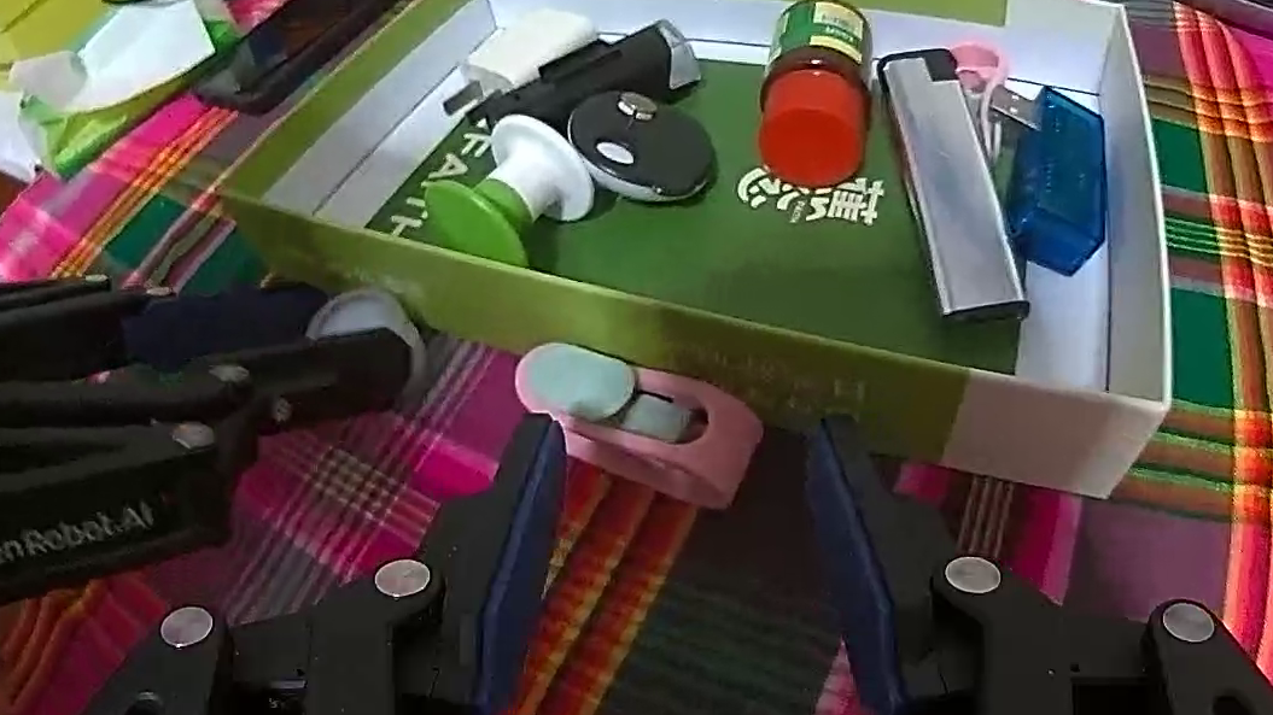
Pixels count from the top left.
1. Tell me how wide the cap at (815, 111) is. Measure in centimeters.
2.6 cm.
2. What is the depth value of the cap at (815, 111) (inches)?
7.0 in.
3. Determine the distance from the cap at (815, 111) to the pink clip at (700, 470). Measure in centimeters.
9.2 cm.
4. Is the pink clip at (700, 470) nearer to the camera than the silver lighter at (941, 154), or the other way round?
The pink clip.
